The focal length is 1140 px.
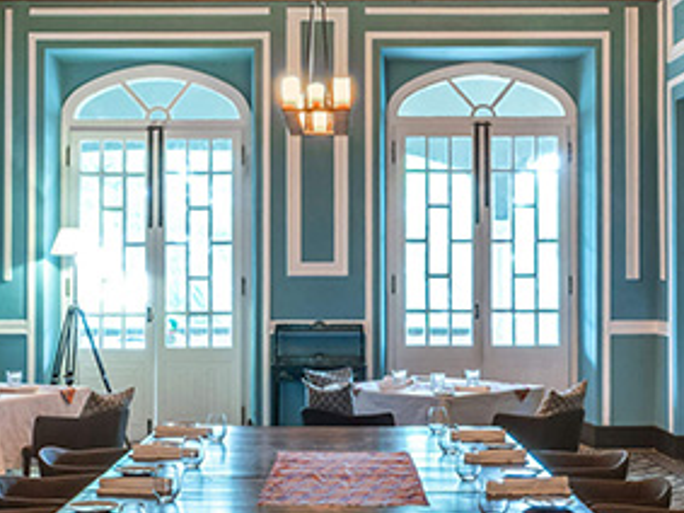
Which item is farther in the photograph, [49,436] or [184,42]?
[184,42]

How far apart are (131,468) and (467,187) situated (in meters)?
6.97

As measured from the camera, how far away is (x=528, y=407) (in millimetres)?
7239

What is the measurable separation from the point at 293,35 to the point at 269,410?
324 cm

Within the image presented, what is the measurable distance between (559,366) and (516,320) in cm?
57

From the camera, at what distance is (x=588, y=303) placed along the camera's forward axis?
399 inches

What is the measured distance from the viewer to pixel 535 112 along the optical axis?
10.5 metres

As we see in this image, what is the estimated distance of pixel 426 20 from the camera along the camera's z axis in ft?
32.8

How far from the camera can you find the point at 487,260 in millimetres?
10358

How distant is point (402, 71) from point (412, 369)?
271 centimetres

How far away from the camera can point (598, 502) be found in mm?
4098

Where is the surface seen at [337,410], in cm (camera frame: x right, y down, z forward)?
(-3, 93, 684)

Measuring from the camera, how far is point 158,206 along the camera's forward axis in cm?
1036

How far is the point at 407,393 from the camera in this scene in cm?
710

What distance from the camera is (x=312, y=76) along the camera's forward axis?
988 centimetres

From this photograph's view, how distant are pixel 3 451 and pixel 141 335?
395 cm

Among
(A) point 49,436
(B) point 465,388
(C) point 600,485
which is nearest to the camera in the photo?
(C) point 600,485

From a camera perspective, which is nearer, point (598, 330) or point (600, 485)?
point (600, 485)

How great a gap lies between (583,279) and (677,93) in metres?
1.85

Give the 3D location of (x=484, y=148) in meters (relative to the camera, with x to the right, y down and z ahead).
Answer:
(1.29, -0.97, 10.44)

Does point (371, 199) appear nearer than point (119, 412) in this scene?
No

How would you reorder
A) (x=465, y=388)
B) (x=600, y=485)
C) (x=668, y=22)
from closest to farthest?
(x=600, y=485) < (x=465, y=388) < (x=668, y=22)

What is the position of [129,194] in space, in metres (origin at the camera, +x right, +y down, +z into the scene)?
(-1.95, -0.56, 10.40)
